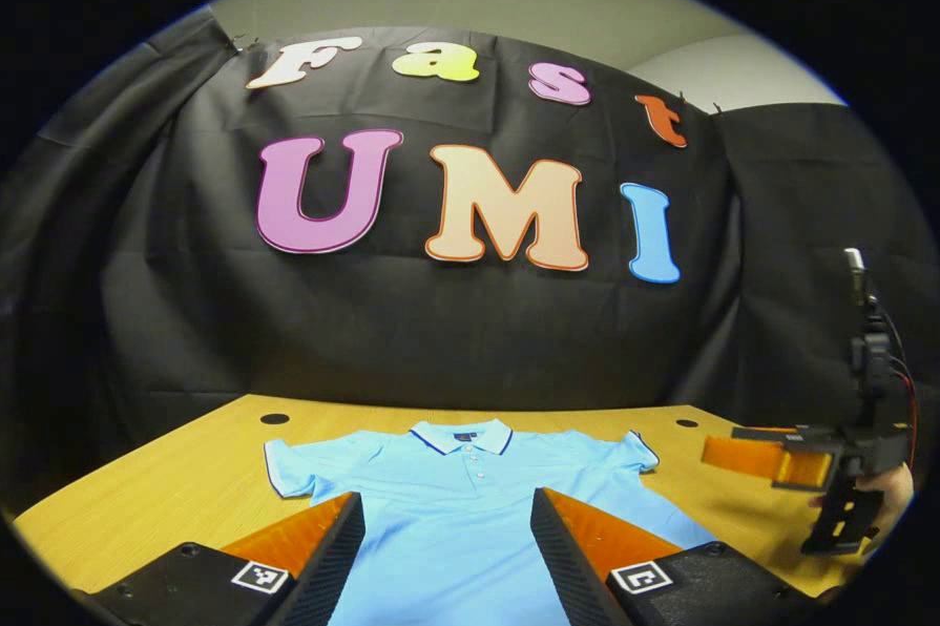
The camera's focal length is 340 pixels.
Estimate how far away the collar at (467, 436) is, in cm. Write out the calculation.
Actual span ≈ 14.4 cm
Edges: (416, 436), (510, 436)
Apparent span = 510 - 416 = 94 px
Depth = focal length * actual span / apparent span = 340 * 14.4 / 94 = 52.1 cm
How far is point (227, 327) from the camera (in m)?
0.610
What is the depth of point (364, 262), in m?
0.615
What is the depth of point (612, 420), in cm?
58.4
